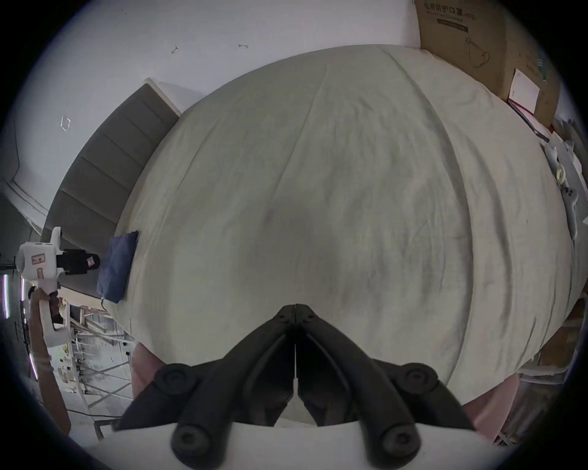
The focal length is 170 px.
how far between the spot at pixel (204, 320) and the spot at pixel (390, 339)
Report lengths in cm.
19.8 centimetres
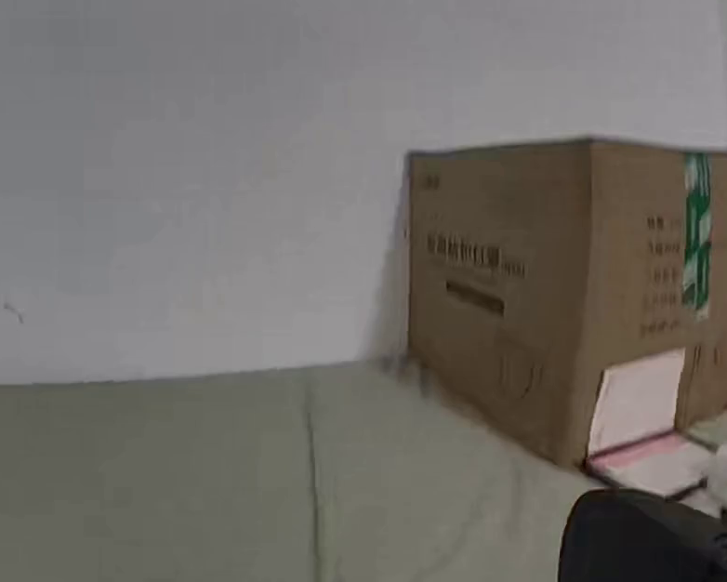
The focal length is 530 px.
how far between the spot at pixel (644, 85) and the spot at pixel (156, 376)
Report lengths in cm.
156.3 centimetres
